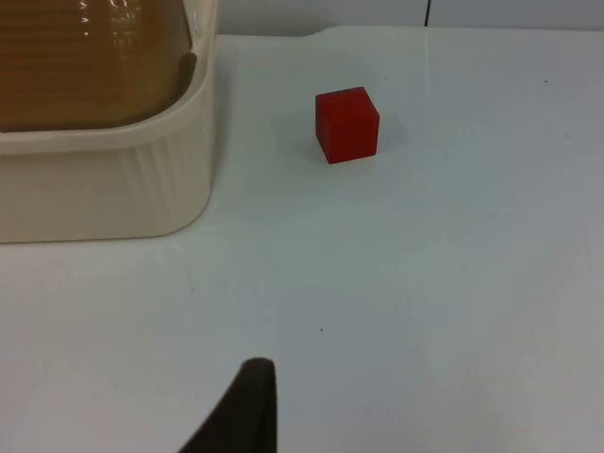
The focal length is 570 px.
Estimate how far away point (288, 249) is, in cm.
48.7
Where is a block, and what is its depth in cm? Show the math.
Pixel: (346, 124)
Endpoints: (341, 90), (354, 160)
Size in pixels = √((354 − 341)² + (160 − 90)²) = 71 px
True size ≈ 6.7 cm
Depth = focal length × true size / size in pixels = 570 × 6.7 / 71 = 53.8 cm
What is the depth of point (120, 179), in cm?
43.3
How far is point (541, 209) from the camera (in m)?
0.513
